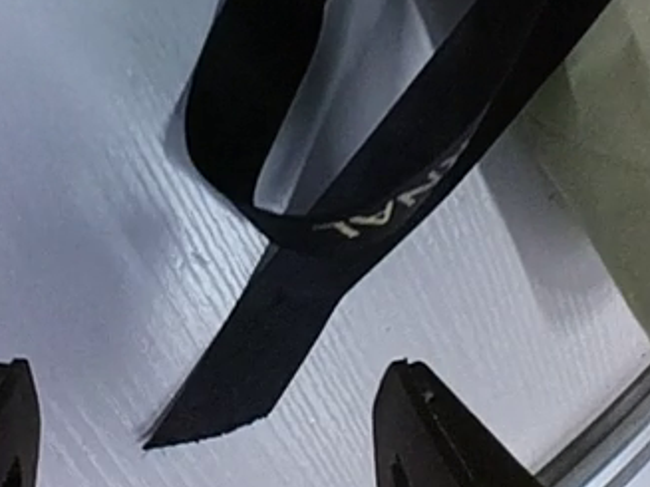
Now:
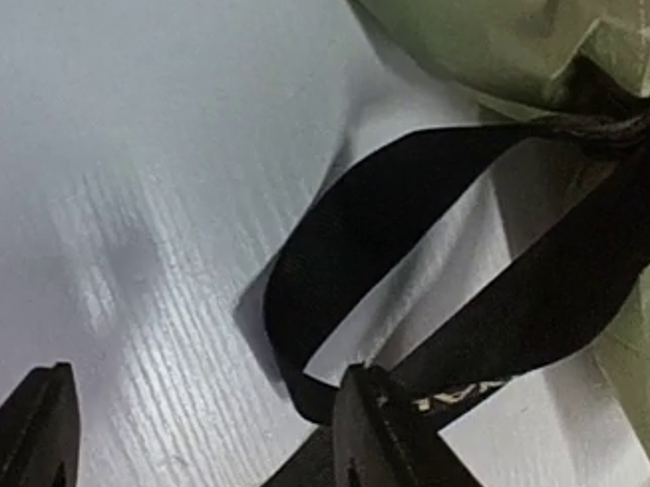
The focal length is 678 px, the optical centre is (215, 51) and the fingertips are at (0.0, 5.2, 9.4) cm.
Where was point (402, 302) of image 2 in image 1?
[324, 110]
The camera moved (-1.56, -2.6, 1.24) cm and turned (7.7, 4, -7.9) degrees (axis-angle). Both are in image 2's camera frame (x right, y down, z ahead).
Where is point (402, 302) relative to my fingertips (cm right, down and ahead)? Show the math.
Match in image 1: (324, 110)
Lens distortion: too large to triangulate
Estimated depth: about 16.8 cm
Right of the camera: about 5.0 cm
Down from the camera: about 6.7 cm
From the fingertips = (right, down, depth) - fingertips = (5.0, 6.7, 16.8) - (0.0, 5.2, 9.4) = (5.0, 1.5, 7.4) cm
Between the fingers? no
